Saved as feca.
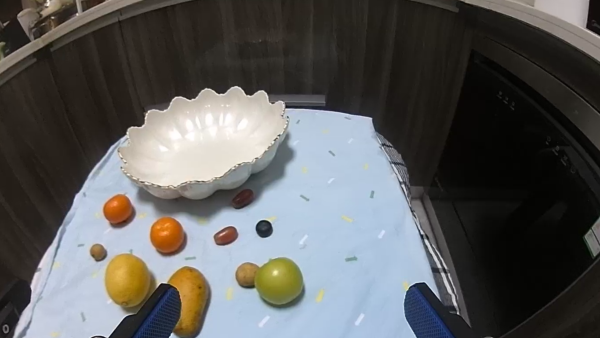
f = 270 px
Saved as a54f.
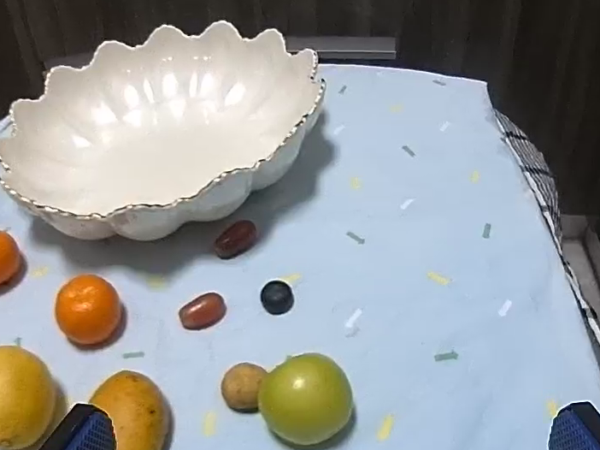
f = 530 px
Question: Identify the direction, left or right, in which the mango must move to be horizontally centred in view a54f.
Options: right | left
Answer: right

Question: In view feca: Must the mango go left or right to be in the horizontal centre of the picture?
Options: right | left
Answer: right

